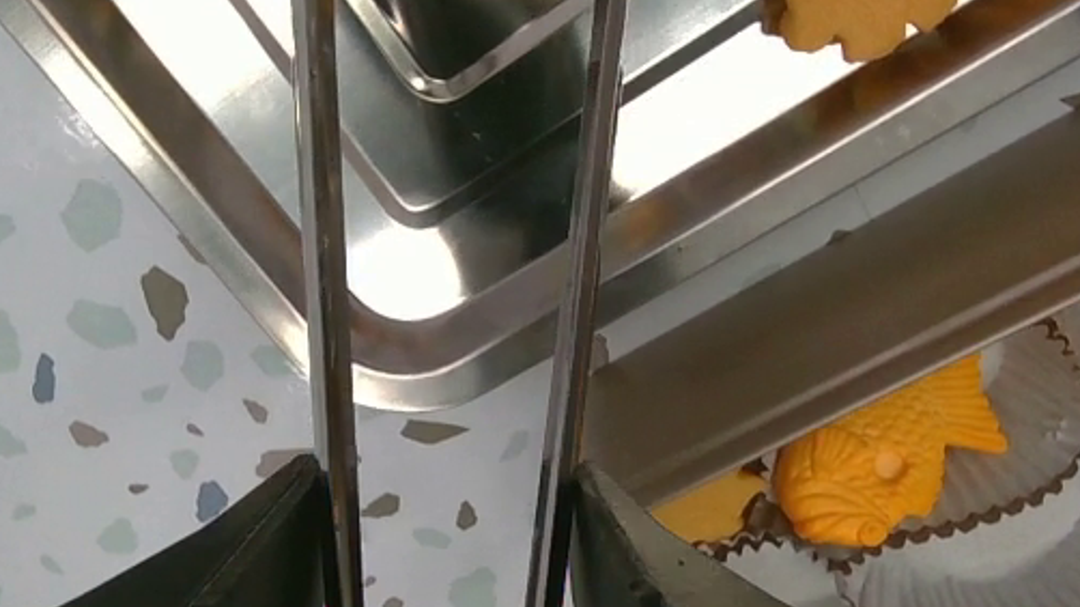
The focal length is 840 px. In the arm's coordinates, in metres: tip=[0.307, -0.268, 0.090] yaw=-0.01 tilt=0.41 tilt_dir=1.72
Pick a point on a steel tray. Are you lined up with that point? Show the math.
Steel tray: pixel (437, 175)
Spot straight below the gripper: (476, 308)
Offset right in the image ≈ -0.009 m
Offset up in the image ≈ 0.034 m
Image right, in the arm's axes = (cos(yaw), sin(yaw)) = (cos(-0.01), sin(-0.01)) = (1.000, -0.010)
Image up, in the arm's axes = (-sin(yaw), cos(yaw)) = (0.010, 1.000)
Move = offset right × image right + offset up × image up = -0.009 × (1.000, -0.010) + 0.034 × (0.010, 1.000) = (-0.009, 0.034) m
Goal = tip + move = (0.307, -0.268) + (-0.009, 0.034) = (0.298, -0.234) m
Length of the move = √((-0.009)² + 0.034²) = 0.035 m
Lined up (within 0.02 m)? 0.035 ≥ 0.02, so no
